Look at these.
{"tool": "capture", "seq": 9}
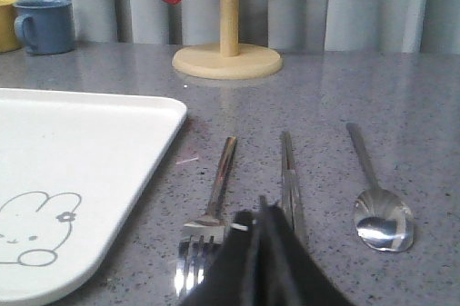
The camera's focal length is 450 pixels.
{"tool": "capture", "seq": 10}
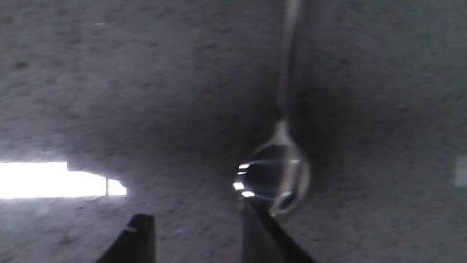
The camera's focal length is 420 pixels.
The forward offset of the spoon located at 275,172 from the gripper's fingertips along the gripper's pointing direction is 0.096 meters.
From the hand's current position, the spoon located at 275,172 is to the right.
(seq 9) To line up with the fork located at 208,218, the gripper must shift left.
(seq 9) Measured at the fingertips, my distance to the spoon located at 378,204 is 0.202 meters.
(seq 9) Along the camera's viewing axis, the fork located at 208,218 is 0.274 meters out.
